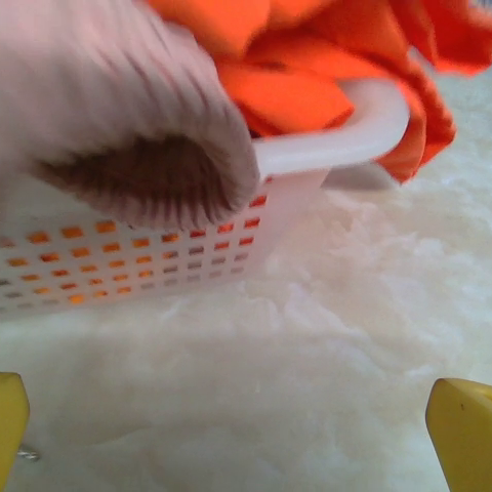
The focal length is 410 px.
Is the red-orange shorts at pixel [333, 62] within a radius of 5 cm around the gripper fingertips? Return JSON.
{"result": false}
